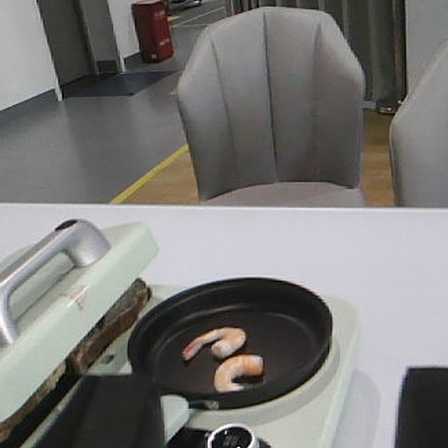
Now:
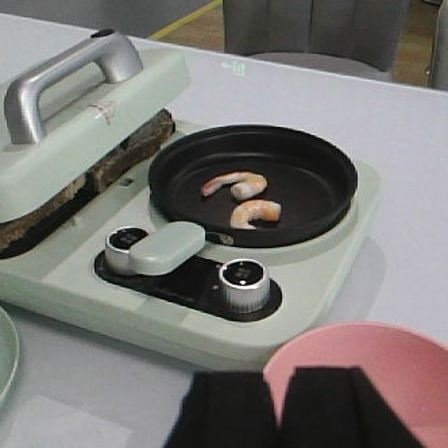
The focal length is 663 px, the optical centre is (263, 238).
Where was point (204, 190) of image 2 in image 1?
[185, 354]
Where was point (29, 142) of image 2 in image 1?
[3, 344]
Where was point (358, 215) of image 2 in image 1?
[340, 353]
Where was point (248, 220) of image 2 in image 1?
[232, 379]
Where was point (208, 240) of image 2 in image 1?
[194, 409]
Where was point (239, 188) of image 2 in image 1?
[219, 346]
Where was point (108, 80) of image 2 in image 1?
[77, 265]
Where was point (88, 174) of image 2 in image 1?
[68, 360]
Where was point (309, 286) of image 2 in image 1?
[302, 440]
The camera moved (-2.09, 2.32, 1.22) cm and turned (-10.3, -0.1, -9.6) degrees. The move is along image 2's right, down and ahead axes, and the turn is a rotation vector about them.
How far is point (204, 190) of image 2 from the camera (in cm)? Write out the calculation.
Match in image 1: (185, 354)
Lens distortion: small
With the camera's turn undone = (185, 354) rotated by (10.3, 0.1, 9.6) degrees = (179, 220)
Disparity in y = 220 - 190 = 30 px
Pixels from centre = 220 - 238 = -18 px
Depth = (focal length × move down - pixels from centre × move ahead) / disparity = (663 × 2.32 - (-18) × 1.22) / 30 = (1538.16 - (-21.96)) / 30 = 1560.12 / 30 = 52.0 cm
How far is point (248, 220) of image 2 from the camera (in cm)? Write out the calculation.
Match in image 1: (232, 379)
Lens distortion: small
With the camera's turn undone = (232, 379) rotated by (10.3, 0.1, 9.6) degrees = (221, 251)
Disparity in y = 251 - 220 = 31 px
Pixels from centre = 251 - 238 = 13 px
Depth = (focal length × move down - pixels from centre × move ahead) / disparity = (663 × 2.32 - 13 × 1.22) / 31 = (1538.16 - 15.86) / 31 = 1522.3 / 31 = 49.1 cm
